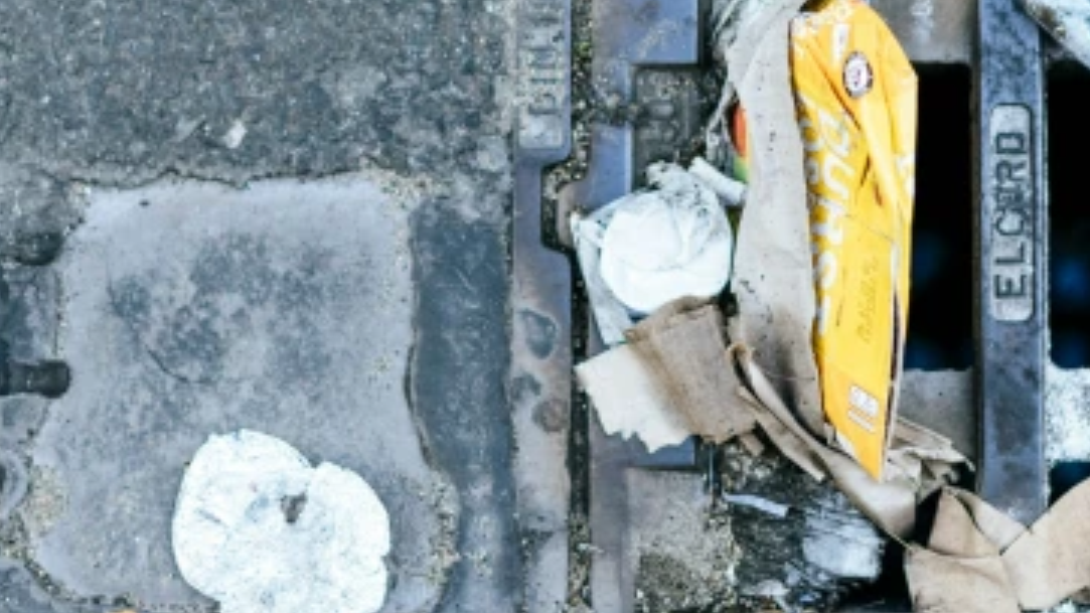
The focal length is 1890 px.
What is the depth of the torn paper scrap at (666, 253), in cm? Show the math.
Opposite edges: (578, 269), (743, 189)
Physical size ≈ 19.7 cm
Size in pixels = √((743 - 578)² + (269 - 189)²) = 183 px
Distance from the camera = focal length × physical size / size in pixels = 1890 × 19.7 / 183 = 203.5 cm
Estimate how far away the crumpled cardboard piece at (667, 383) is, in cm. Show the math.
Opposite edges: (578, 385), (725, 328)
Physical size ≈ 16.8 cm
Size in pixels = √((725 - 578)² + (385 - 328)²) = 158 px
Distance from the camera = focal length × physical size / size in pixels = 1890 × 16.8 / 158 = 201.0 cm
